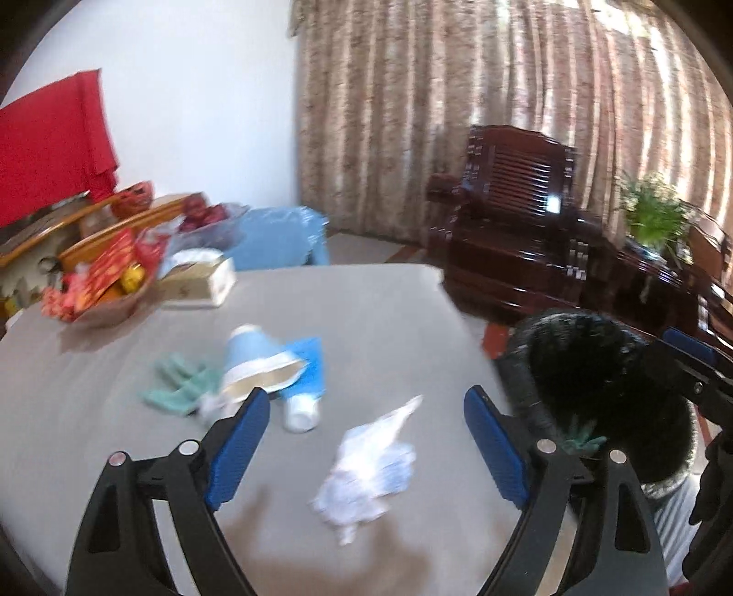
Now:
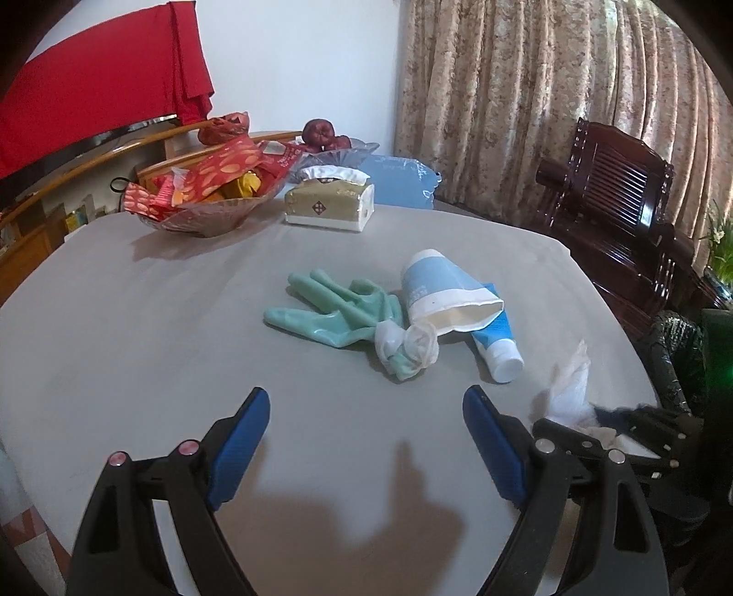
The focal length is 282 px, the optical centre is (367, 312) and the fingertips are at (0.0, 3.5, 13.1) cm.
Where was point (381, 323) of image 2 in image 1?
[203, 396]
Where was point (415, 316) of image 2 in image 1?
[222, 387]
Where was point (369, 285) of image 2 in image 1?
[204, 363]
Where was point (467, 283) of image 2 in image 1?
[265, 352]
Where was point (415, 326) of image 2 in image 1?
[223, 395]
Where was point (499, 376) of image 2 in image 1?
[293, 427]
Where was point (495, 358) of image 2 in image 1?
[287, 412]
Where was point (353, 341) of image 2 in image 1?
[192, 410]
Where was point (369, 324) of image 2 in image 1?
[199, 396]
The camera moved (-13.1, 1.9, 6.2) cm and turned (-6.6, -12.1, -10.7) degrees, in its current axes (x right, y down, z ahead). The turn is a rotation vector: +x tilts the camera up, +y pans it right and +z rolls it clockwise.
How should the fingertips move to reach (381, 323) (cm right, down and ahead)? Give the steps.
In image 1: (203, 396)
Lens distortion: too large to triangulate
Depth: about 20.6 cm
Right of the camera = (x - centre x) * depth / focal length = (381 - 367) * 20.6 / 282 = 1.0 cm
Down from the camera = (y - centre y) * depth / focal length = (323 - 312) * 20.6 / 282 = 0.8 cm
From the fingertips = (right, down, depth) - fingertips = (1.0, 0.8, 20.6) - (0.0, 3.5, 13.1) = (1.0, -2.7, 7.5) cm
Is that point where the fingertips would close? no
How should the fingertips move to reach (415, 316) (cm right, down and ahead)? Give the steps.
In image 1: (222, 387)
Lens distortion: too large to triangulate
Depth: about 20.3 cm
Right of the camera = (x - centre x) * depth / focal length = (415 - 367) * 20.3 / 282 = 3.5 cm
Down from the camera = (y - centre y) * depth / focal length = (316 - 312) * 20.3 / 282 = 0.3 cm
From the fingertips = (right, down, depth) - fingertips = (3.5, 0.3, 20.3) - (0.0, 3.5, 13.1) = (3.5, -3.2, 7.2) cm
Is that point where the fingertips would close? no
